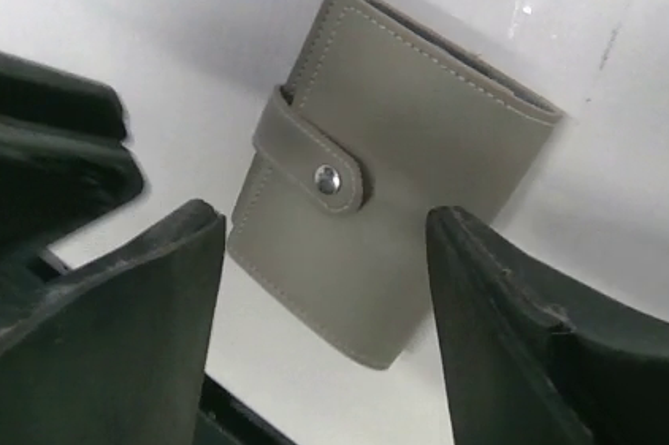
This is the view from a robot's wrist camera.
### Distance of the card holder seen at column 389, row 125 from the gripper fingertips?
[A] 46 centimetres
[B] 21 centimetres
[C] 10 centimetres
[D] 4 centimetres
D

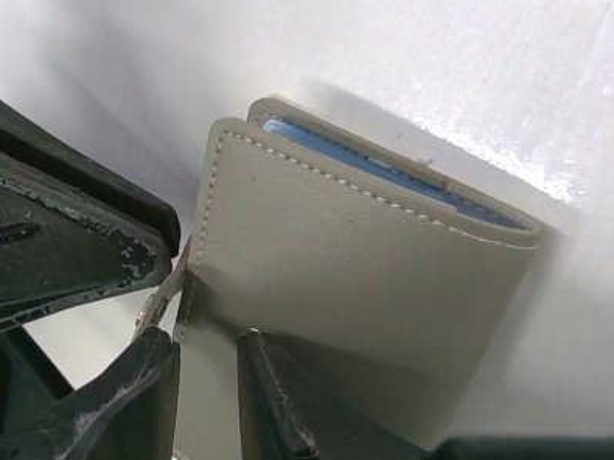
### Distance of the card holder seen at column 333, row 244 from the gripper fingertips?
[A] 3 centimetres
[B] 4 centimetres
B

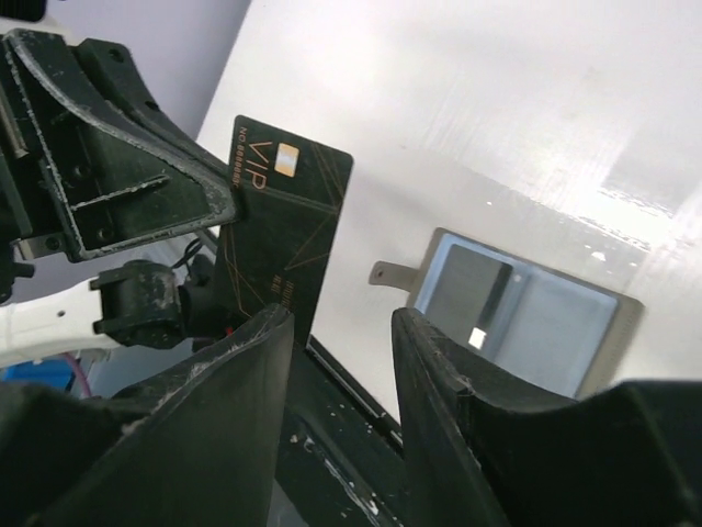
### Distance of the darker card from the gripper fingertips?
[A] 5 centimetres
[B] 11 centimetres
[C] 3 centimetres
A

